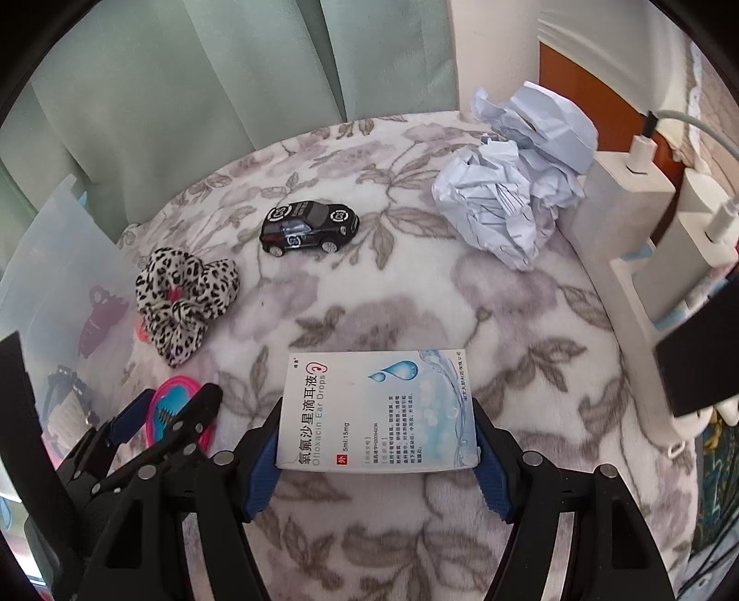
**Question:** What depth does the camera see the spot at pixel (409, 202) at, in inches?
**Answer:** Roughly 7.2 inches

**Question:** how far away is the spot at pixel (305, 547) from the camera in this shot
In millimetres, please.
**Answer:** Roughly 102 millimetres

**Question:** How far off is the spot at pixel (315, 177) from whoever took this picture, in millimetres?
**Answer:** Roughly 230 millimetres

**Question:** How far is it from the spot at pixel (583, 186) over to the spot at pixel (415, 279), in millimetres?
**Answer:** Roughly 103 millimetres

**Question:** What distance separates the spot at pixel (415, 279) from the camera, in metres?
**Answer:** Roughly 0.154 metres

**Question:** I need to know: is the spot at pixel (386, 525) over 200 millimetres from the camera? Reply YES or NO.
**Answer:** NO

